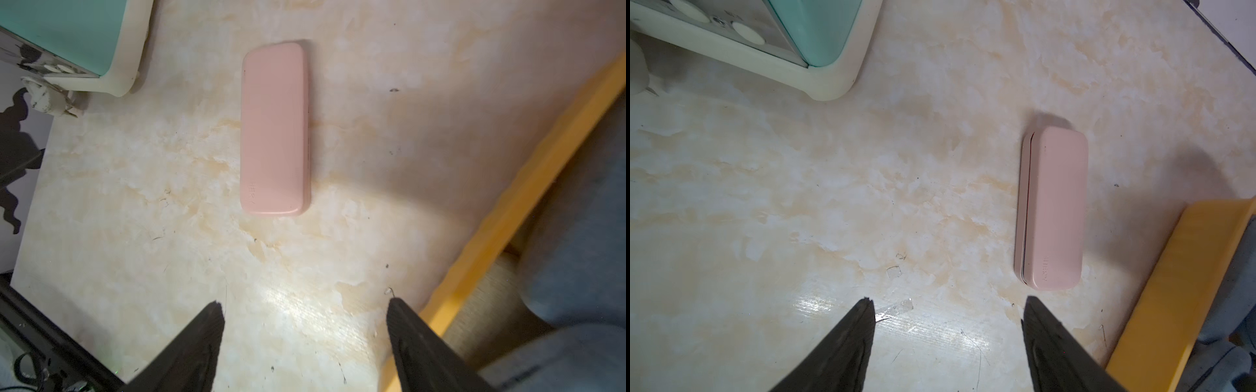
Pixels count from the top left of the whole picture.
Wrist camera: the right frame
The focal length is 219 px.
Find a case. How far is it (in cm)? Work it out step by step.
Position in the image: (1051, 206)
Endpoints: (1017, 206), (1086, 210)
Apparent size = √((1086 - 1017)² + (210 - 206)²) = 69 px
Physical size ≈ 7.1 cm
Distance = focal length · physical size / apparent size = 219 · 7.1 / 69 = 22.5 cm
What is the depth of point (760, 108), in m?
0.179
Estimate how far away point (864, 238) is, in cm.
20.3
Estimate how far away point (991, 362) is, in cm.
24.2
